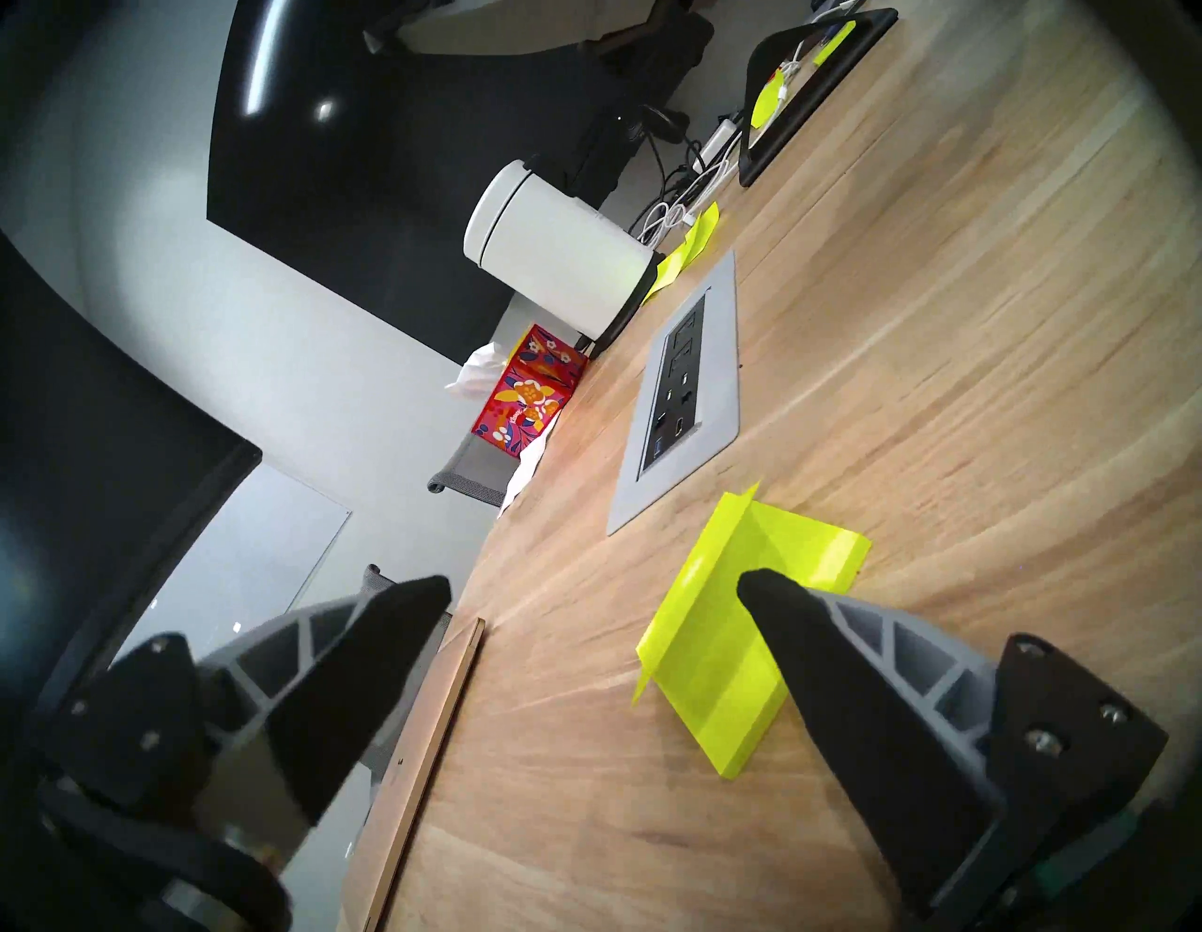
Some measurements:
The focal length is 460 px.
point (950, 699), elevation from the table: 0.028 m
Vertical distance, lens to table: 0.105 m
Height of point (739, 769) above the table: 0.000 m
